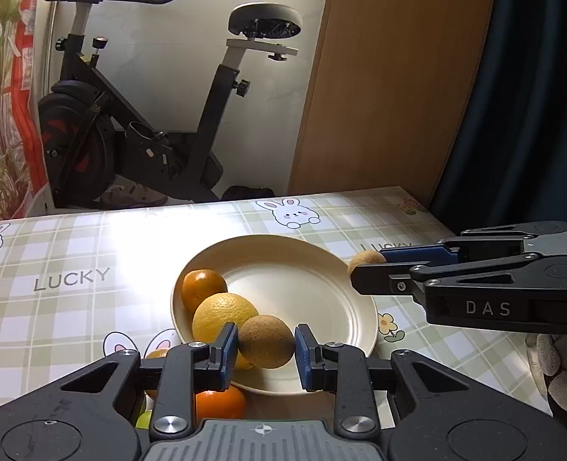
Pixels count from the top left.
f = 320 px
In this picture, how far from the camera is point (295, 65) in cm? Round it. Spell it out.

one hundred eleven centimetres

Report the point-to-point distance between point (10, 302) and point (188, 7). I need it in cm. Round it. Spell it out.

one hundred fourteen centimetres

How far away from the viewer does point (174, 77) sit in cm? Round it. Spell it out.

one hundred eleven centimetres

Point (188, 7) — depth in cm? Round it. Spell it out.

ninety-three centimetres

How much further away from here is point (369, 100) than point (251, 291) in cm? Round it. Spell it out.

twenty-three centimetres

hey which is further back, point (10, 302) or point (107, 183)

point (107, 183)

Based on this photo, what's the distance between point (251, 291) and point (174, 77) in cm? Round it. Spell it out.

one hundred eleven centimetres

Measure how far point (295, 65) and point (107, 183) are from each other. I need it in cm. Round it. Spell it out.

eighty-three centimetres

